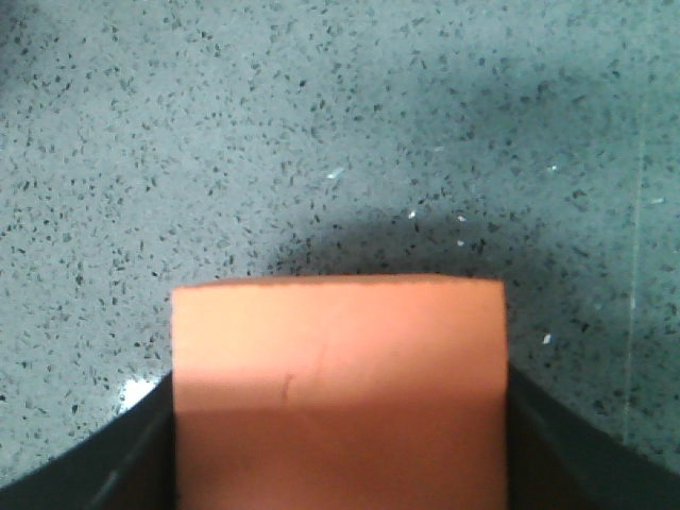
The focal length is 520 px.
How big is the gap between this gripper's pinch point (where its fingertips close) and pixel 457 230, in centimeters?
7.1

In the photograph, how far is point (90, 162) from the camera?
0.180 meters

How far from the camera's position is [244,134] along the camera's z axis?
0.176 meters

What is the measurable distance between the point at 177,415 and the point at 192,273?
89mm

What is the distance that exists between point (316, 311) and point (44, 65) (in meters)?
0.155

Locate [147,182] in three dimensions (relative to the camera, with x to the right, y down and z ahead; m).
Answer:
(-0.064, -0.020, 0.178)

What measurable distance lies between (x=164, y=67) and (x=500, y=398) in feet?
0.501

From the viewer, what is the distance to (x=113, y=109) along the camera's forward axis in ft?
0.593

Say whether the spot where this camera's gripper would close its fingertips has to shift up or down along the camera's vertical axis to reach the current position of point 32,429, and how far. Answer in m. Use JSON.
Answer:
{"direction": "down", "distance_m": 0.030}

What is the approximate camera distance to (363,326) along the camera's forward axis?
9.0cm

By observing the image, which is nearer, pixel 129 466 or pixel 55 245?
pixel 129 466

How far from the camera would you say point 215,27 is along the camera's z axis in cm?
18.0

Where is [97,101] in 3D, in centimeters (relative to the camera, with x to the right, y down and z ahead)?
(-8.2, -4.9, 18.2)

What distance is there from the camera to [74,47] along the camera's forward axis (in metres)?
0.184

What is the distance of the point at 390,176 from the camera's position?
0.170 metres

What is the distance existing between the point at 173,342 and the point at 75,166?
118 mm

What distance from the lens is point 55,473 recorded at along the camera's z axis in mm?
70

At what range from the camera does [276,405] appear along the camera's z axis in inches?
3.54

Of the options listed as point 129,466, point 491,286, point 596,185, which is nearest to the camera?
point 129,466

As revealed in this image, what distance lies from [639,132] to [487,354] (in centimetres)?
11.4

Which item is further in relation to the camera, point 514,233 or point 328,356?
point 514,233

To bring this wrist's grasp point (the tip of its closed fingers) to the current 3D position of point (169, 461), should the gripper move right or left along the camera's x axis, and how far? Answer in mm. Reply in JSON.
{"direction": "left", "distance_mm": 31}

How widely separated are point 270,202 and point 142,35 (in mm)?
74

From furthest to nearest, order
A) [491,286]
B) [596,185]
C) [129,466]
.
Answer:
[596,185] → [491,286] → [129,466]

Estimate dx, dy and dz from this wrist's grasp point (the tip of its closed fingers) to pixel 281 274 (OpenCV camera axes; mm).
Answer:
(-21, -22, 54)

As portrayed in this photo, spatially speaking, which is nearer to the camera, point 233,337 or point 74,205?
point 233,337

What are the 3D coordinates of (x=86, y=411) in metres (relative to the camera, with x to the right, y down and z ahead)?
(-0.082, 0.055, 0.172)
